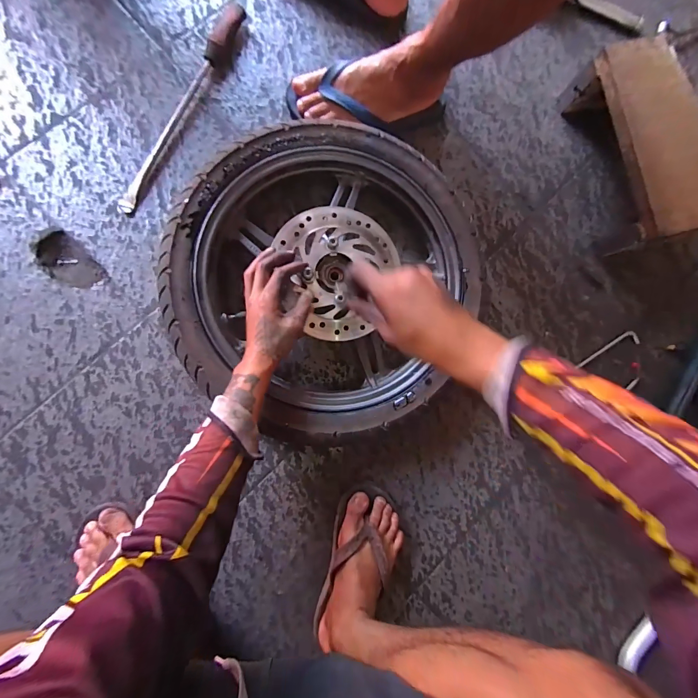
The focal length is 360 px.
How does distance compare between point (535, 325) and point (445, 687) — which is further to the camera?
point (535, 325)

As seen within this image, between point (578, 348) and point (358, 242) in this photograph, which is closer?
point (358, 242)

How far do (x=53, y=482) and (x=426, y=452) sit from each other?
0.548m

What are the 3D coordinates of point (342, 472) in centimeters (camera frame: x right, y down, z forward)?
(-1.1, 19.3, 56.3)

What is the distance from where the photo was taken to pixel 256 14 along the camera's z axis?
1.917ft

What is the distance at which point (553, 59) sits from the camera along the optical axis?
66.5cm

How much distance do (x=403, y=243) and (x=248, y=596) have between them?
0.599 meters

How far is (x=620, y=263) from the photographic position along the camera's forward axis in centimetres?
65.3

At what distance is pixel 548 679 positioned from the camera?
0.246 m

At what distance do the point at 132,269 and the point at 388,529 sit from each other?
0.548 m

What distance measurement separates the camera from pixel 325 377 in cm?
57.1

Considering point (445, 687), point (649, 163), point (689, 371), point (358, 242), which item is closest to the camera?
point (445, 687)

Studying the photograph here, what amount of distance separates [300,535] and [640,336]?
692 mm

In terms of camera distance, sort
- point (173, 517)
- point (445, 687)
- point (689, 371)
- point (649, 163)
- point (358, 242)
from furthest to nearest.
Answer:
point (689, 371)
point (649, 163)
point (358, 242)
point (173, 517)
point (445, 687)

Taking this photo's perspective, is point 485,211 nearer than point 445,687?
No

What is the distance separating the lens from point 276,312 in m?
0.441

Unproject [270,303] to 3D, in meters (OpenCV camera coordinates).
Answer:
(-0.096, -0.056, 0.439)

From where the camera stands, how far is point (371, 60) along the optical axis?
0.536m

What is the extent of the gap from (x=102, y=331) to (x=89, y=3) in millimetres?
502

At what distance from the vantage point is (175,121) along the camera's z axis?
1.817 ft

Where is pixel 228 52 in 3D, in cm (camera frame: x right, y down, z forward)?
(-18.7, -46.1, 56.1)

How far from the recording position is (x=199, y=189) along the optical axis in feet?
1.601

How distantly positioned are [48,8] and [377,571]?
0.957m
